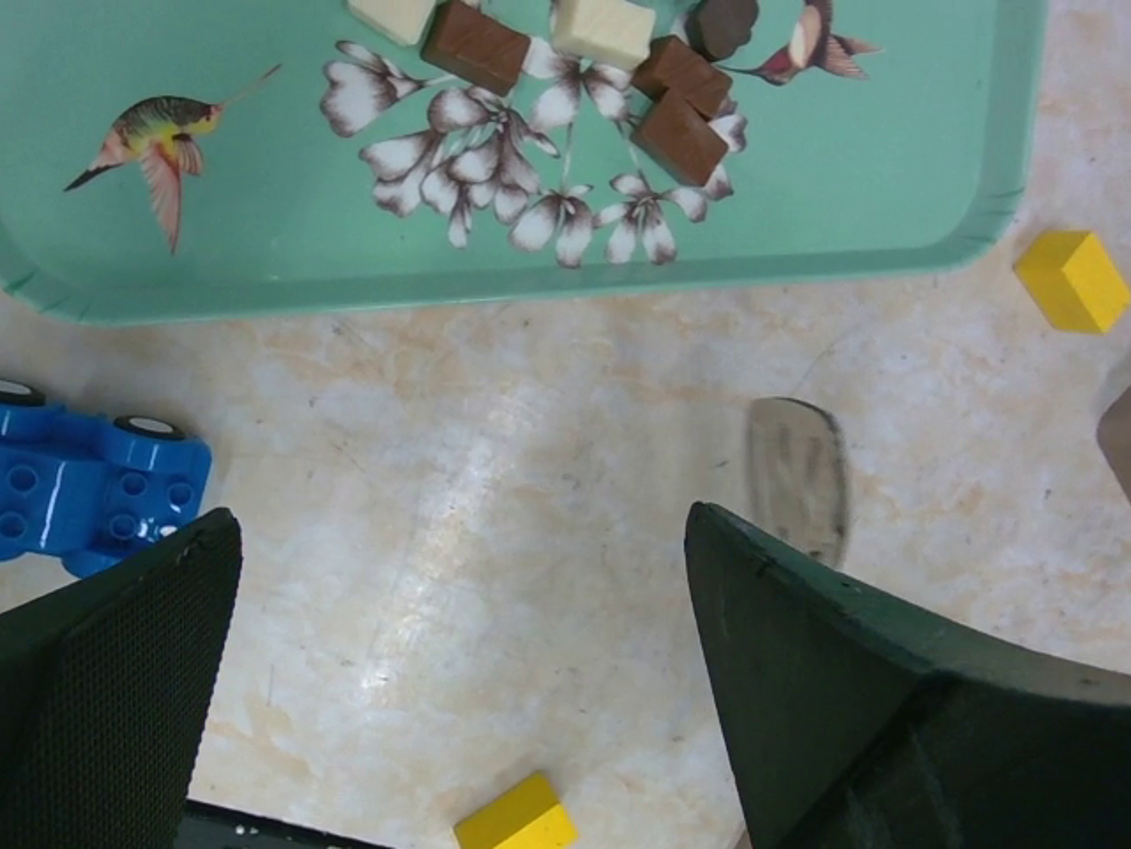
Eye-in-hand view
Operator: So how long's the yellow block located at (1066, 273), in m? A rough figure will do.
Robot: 0.06
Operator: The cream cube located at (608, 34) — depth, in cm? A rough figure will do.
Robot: 28
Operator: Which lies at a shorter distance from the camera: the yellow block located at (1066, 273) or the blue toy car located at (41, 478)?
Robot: blue toy car
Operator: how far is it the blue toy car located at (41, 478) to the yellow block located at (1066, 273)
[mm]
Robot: 456
